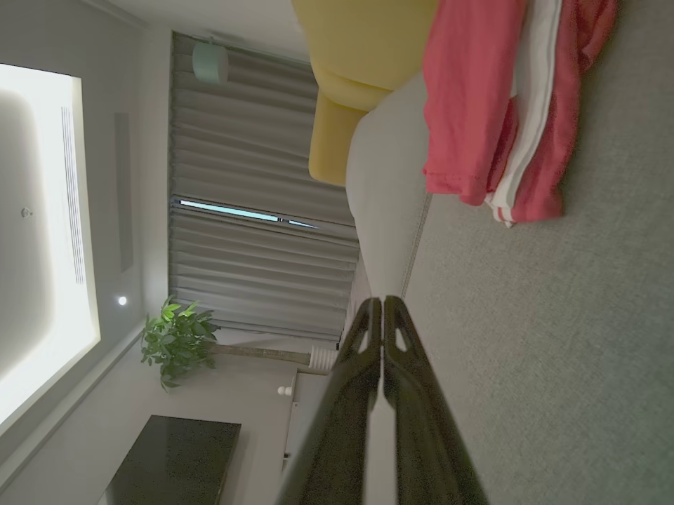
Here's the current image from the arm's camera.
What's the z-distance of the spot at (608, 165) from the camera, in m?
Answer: Around 0.143 m.
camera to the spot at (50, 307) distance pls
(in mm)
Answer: Roughly 2926 mm.
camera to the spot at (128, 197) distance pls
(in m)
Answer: That's 3.603 m.
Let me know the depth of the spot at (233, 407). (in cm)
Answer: About 310.4 cm.
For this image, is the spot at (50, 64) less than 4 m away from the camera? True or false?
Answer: True
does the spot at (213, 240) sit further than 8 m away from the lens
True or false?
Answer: False
